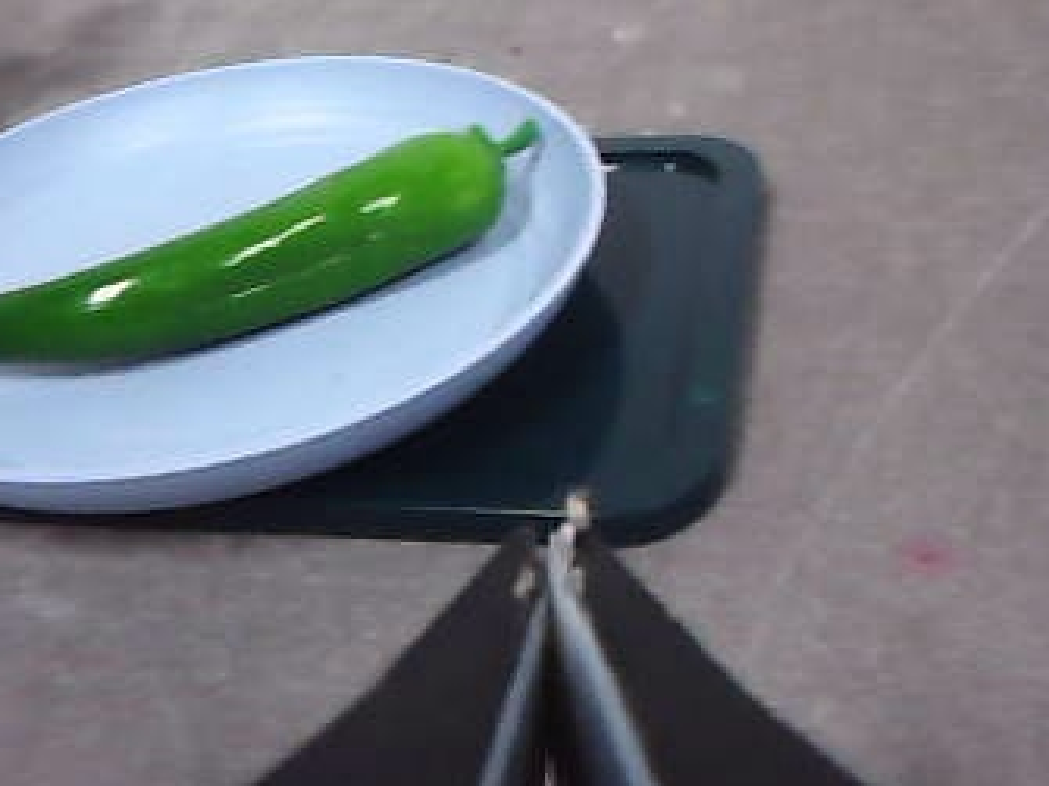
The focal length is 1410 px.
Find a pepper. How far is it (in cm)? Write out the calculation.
Position in the image: (227, 255)
Edges: (202, 229), (238, 336)
Apparent span = √((238 - 202)² + (336 - 229)²) = 113 px
Physical span ≈ 2.8 cm
Depth = focal length · physical span / apparent span = 1410 · 2.8 / 113 = 34.9 cm
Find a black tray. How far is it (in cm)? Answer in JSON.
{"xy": [668, 358], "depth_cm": 33.9}
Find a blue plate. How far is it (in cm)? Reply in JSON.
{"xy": [57, 436], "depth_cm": 33.3}
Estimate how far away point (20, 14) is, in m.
0.580
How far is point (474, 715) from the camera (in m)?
0.093
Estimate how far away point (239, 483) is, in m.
0.295
